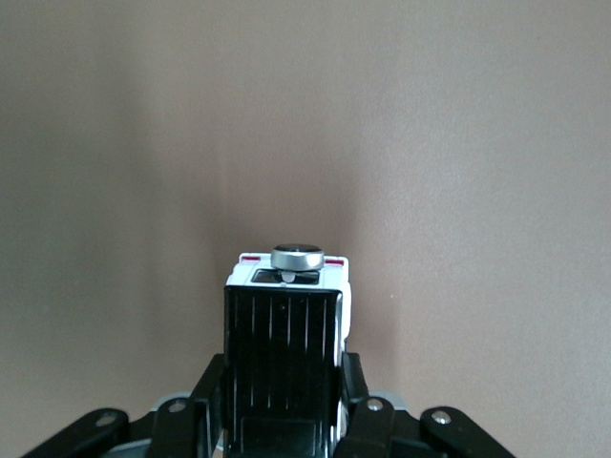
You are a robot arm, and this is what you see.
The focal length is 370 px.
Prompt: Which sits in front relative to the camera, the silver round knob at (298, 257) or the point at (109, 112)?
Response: the silver round knob at (298, 257)

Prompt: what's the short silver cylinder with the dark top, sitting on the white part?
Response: a round knob

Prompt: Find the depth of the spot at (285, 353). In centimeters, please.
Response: 12.8 cm

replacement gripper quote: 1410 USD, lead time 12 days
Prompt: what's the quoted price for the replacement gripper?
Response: The replacement gripper is quoted at 1410 USD.

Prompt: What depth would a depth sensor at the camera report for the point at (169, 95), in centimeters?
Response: 18.2 cm

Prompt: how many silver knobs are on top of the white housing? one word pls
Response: One

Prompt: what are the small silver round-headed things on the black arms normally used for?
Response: fastening parts together

